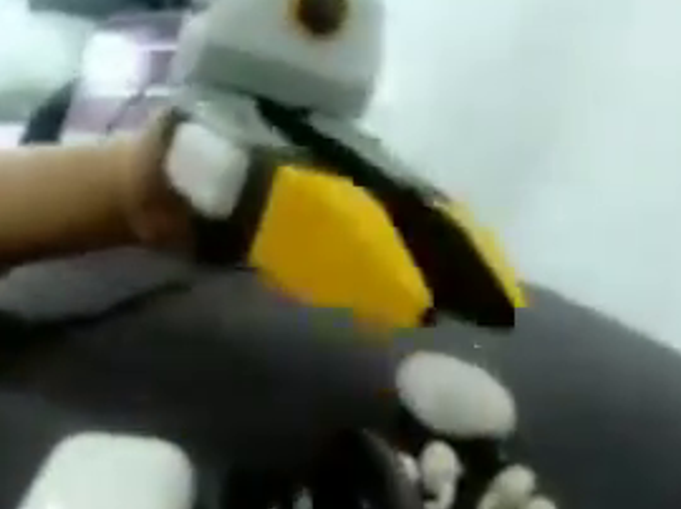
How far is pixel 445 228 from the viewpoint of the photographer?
0.454 feet

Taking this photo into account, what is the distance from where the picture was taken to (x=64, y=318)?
0.992 feet

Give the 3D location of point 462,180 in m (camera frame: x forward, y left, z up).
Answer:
(1.110, -0.259, 0.162)

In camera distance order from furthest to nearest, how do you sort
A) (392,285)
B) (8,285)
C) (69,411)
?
(8,285) > (69,411) > (392,285)

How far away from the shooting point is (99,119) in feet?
2.659

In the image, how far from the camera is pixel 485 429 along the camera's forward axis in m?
0.209

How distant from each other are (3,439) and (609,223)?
0.754 m

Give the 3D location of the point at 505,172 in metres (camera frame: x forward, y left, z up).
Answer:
(0.963, -0.309, 0.160)

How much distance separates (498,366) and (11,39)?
2644 mm

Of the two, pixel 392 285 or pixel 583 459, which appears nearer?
pixel 392 285

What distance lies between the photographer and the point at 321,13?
18.8 centimetres

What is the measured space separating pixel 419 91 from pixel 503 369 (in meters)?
1.087

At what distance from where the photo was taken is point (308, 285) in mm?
118

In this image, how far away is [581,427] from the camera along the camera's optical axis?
0.871 ft

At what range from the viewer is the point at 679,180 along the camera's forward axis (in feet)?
1.883

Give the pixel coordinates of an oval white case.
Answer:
[457, 391]

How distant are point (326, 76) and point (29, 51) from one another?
257.5cm

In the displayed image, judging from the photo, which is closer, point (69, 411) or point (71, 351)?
point (69, 411)
